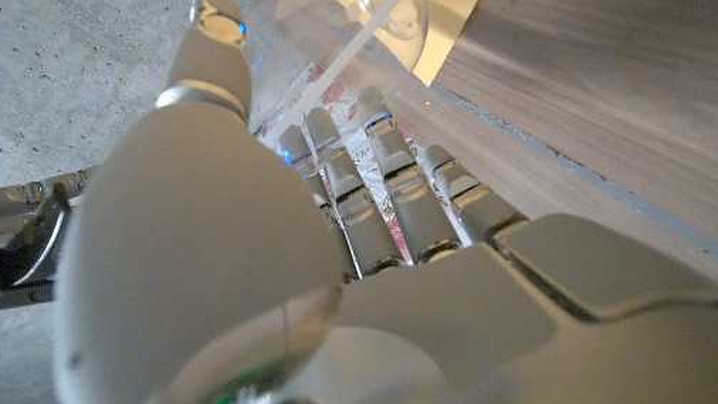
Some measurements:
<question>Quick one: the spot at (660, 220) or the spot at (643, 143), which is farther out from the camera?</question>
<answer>The spot at (660, 220).</answer>
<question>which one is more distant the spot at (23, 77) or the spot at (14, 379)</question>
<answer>The spot at (14, 379).</answer>
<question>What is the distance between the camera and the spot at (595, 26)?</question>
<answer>Approximately 13.2 centimeters.</answer>
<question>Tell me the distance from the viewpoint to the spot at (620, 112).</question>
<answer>Approximately 15.9 centimeters.</answer>
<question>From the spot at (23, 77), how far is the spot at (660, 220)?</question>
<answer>Approximately 92.8 centimeters.</answer>
